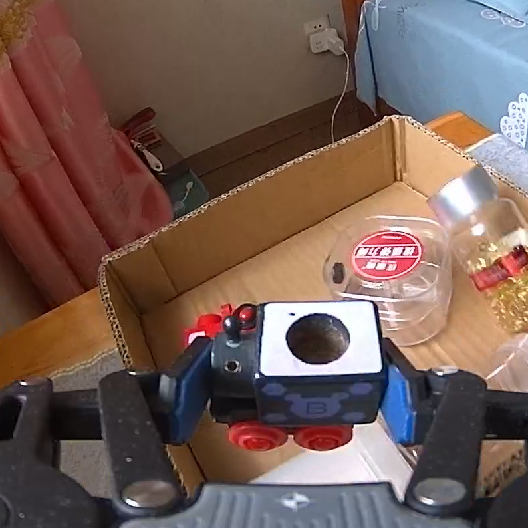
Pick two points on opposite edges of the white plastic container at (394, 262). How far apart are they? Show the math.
Real size ≈ 7.9 cm
Opposite edges: (325, 281), (451, 281)
Apparent size = 451 - 325 = 126 px
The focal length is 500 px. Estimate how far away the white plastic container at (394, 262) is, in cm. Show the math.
Depth = focal length * real size / apparent size = 500 * 7.9 / 126 = 31.3 cm
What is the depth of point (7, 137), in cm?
52.8
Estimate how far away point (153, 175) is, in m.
1.06
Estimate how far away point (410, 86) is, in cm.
113.5
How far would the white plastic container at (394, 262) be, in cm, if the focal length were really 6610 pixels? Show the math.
Depth = focal length * real size / apparent size = 6610 * 7.9 / 126 = 414.4 cm
